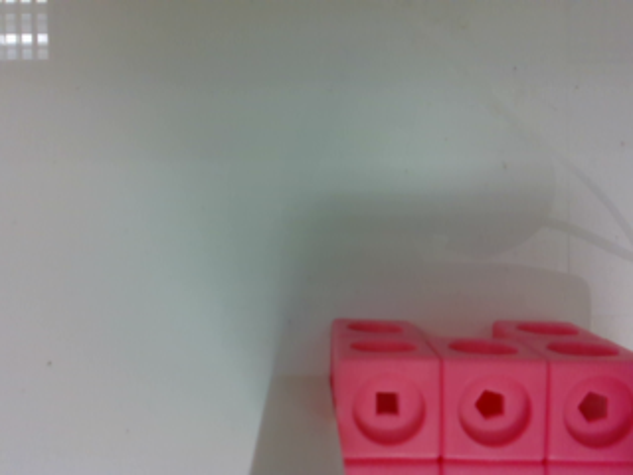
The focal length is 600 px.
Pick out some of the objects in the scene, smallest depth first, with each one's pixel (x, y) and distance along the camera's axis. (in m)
pink plastic cube: [384, 379]; 0.107 m
pink plastic cube: [493, 390]; 0.109 m
pink plastic cube: [590, 400]; 0.112 m
pink plastic cube: [501, 329]; 0.137 m

